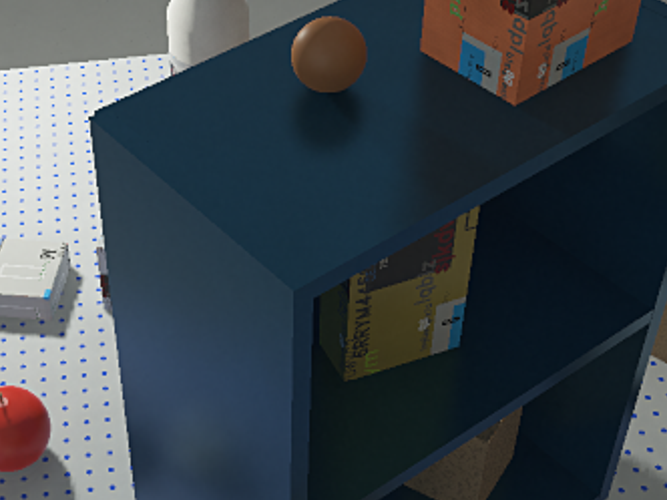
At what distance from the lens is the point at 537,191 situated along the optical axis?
0.895 metres

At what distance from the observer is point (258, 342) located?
2.051 feet

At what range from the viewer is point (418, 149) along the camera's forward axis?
0.654 meters

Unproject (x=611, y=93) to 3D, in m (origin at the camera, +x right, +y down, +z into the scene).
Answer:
(0.143, -0.082, 0.694)

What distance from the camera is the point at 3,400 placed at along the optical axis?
3.162 feet

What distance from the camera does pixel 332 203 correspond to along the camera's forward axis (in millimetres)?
621

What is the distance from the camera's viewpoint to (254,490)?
71.2cm

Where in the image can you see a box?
(17, 278)

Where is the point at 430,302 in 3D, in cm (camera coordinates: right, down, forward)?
(5.8, 3.2, 78.5)

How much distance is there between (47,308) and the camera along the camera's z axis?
43.79 inches

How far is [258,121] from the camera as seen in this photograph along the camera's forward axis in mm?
670
